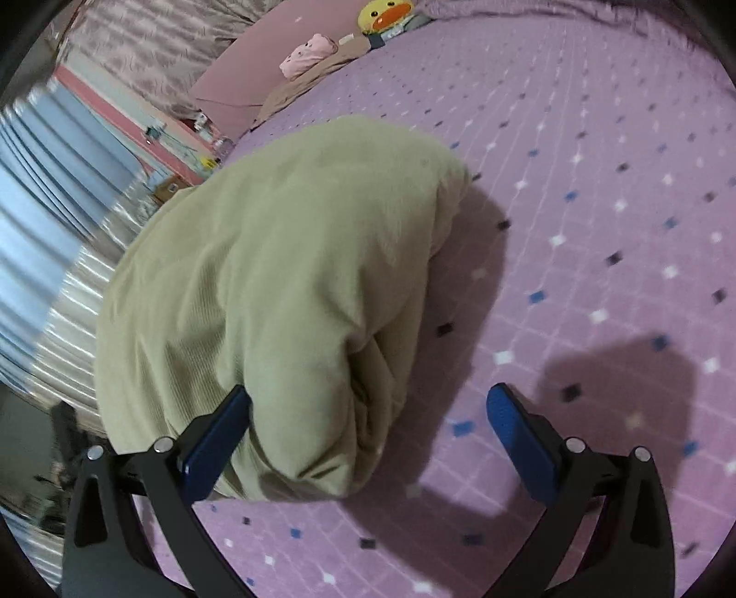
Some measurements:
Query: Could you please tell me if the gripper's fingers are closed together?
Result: No, the gripper's fingers are spread apart.
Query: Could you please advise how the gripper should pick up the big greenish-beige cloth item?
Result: Please pinch a fold of the fabric gently but firmly, then lift it slowly so that it doesn't slip or snag.
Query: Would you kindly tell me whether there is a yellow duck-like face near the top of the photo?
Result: Yes, there is.
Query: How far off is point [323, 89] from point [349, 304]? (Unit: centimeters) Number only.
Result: 89.3
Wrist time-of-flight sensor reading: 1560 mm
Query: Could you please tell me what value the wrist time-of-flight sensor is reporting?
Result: It reports 1560 mm.
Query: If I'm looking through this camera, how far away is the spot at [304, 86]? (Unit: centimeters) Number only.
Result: 97.0
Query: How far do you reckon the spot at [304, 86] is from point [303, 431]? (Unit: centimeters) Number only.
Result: 136.2
